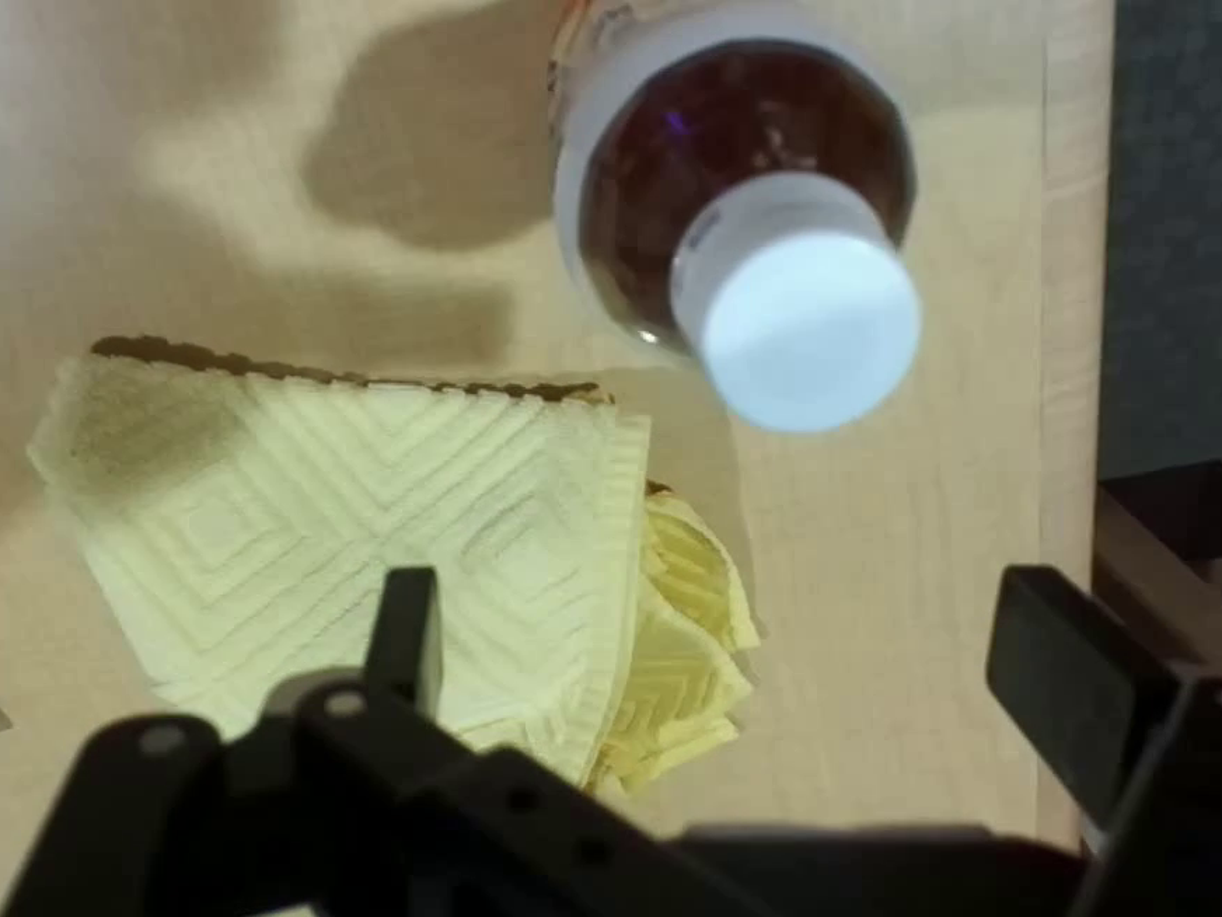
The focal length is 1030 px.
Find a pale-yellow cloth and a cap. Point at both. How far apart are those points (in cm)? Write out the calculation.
Pale-yellow cloth: pixel (254, 488), depth ≈ 35.5 cm
Cap: pixel (789, 285), depth ≈ 13.9 cm
Gap in the image plane ≈ 13.3 cm
Depth gap = 35.5 - 13.9 = 21.6 cm
Straight-line distance = sqrt(gap in the image plane^2 + depth gap^2) = sqrt(13.3^2 + 21.6^2) = 25.4 cm
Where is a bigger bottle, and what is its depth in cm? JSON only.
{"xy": [733, 194], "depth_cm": 14.8}
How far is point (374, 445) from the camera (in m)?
0.36
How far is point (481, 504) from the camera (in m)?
0.36
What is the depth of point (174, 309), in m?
0.36
